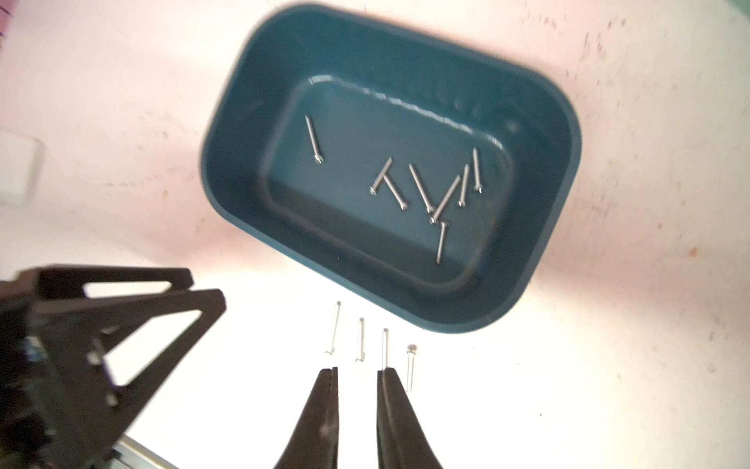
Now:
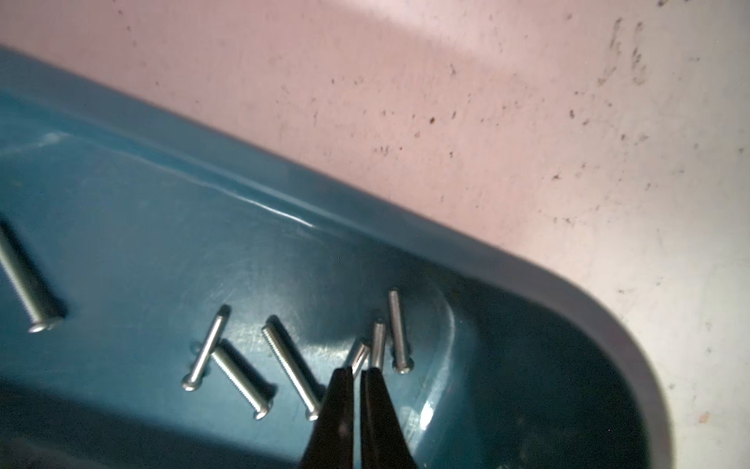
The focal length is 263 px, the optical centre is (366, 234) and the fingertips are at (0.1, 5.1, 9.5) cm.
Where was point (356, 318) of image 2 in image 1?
[455, 166]
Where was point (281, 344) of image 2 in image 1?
[416, 176]
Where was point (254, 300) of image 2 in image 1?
[405, 156]
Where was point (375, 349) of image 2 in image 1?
[465, 179]
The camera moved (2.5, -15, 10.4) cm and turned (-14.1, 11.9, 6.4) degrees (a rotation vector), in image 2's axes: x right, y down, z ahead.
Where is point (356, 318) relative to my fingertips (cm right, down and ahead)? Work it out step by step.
Match in image 1: (455, 166)
Lens distortion: small
With the camera's turn undone = (455, 166) rotated by (14.1, -11.9, -6.4) degrees = (391, 88)
Parallax in y = 88 − 318 = -230 px
Pixels from centre = 88 − 234 = -146 px
Depth = (focal length × move down − pixels from centre × move ahead) / parallax = (263 × (-15) − (-146) × 10.4) / (-230) = (-3945 − (-1518.4)) / (-230) = -2426.6 / (-230) = 10.6 cm
Right of the camera ≈ -0.4 cm
Down from the camera ≈ 3.1 cm
From the fingertips = (right, down, depth) − fingertips = (-0.4, 3.1, 10.6) − (0.1, 5.1, 9.5) = (-0.5, -2.0, 1.1) cm
Between the fingers? no
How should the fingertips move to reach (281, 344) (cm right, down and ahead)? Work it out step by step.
Match in image 1: (416, 176)
Lens distortion: small
With the camera's turn undone = (416, 176) rotated by (14.1, -11.9, -6.4) degrees = (352, 101)
Parallax in y = 101 − 344 = -243 px
Pixels from centre = 101 − 234 = -133 px
Depth = (focal length × move down − pixels from centre × move ahead) / parallax = (263 × (-15) − (-133) × 10.4) / (-243) = (-3945 − (-1383.2)) / (-243) = -2561.8 / (-243) = 10.5 cm
Right of the camera ≈ -3.4 cm
Down from the camera ≈ 4.1 cm
From the fingertips = (right, down, depth) − fingertips = (-3.4, 4.1, 10.5) − (0.1, 5.1, 9.5) = (-3.5, -1.0, 1.0) cm
Between the fingers? maybe
